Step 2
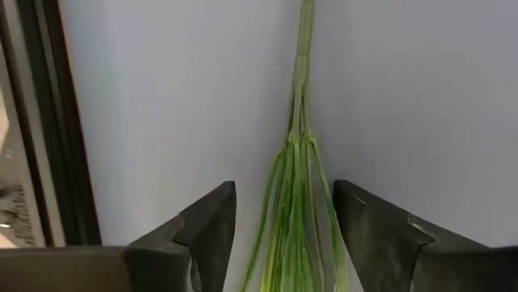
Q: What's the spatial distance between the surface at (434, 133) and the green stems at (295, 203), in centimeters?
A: 5.6 centimetres
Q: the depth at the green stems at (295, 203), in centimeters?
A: 10.6 centimetres
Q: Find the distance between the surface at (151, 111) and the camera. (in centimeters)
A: 11.7 centimetres
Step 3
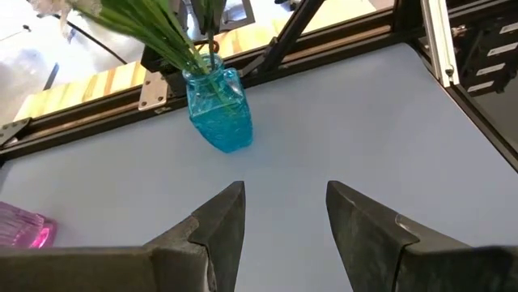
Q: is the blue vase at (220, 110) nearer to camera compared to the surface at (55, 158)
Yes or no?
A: Yes
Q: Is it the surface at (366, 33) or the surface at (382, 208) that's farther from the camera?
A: The surface at (366, 33)
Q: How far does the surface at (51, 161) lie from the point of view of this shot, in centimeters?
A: 44.6 centimetres
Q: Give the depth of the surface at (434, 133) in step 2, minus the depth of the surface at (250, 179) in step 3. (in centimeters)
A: -24.5 centimetres
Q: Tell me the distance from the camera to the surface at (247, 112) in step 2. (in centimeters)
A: 10.5 centimetres
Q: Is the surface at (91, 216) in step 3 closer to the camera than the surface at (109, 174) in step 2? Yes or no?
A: No
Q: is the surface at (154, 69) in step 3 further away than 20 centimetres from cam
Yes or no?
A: Yes
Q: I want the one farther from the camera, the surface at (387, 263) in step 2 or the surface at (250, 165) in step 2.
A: The surface at (250, 165) in step 2
